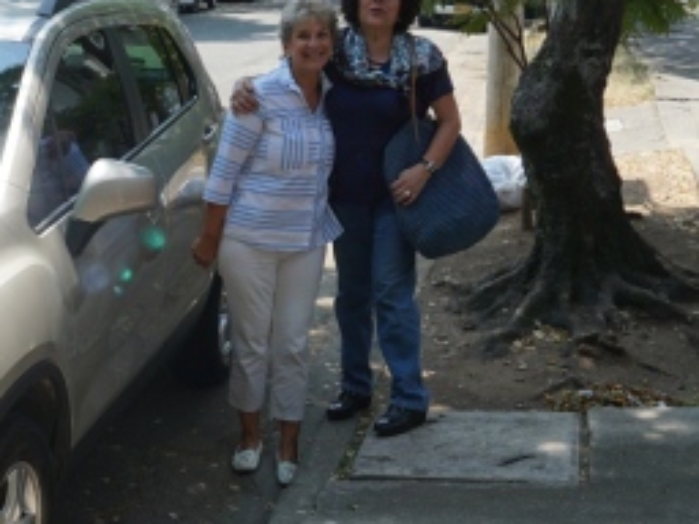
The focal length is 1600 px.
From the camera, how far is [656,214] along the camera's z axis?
33.9 feet

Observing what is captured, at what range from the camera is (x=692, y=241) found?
9.52 metres

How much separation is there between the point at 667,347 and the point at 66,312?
11.5 ft

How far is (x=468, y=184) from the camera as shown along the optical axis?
238 inches

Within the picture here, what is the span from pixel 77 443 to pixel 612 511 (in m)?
1.76

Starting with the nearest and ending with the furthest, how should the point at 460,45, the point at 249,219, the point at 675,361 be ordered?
the point at 249,219
the point at 675,361
the point at 460,45

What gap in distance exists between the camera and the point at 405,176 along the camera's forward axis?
5828 mm

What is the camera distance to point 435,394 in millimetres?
6921

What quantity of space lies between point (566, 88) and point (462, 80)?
12.4 meters

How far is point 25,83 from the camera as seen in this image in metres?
4.97

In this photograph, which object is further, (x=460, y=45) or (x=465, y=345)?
(x=460, y=45)

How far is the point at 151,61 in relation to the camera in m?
6.27

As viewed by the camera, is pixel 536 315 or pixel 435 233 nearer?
pixel 435 233

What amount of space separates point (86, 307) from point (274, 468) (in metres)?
1.48

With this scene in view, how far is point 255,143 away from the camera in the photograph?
18.1ft

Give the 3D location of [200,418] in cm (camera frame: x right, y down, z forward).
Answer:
(-62, 65, 667)

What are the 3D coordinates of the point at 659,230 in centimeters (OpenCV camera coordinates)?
(175, -18, 970)

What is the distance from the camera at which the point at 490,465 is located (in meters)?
5.88

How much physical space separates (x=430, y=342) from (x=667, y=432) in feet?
5.63

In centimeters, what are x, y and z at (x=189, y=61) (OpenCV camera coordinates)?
(-67, -85, 676)

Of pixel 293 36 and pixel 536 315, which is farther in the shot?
pixel 536 315

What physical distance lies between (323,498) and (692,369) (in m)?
2.14

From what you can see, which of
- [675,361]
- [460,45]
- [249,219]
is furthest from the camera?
[460,45]
